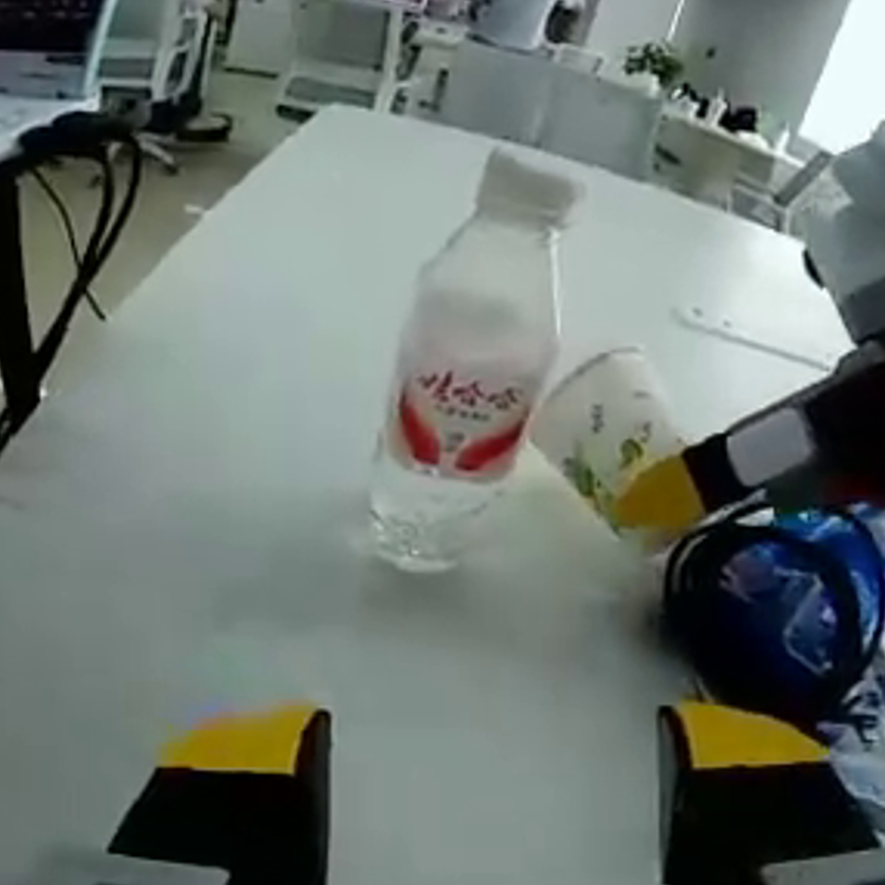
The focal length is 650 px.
object width the bottle: 5.1 cm
camera range to the bottle: 21.2 cm
the paper cup camera range: 28.6 cm
the bottle at [481, 341] → the paper cup at [604, 425] length: 9.5 cm
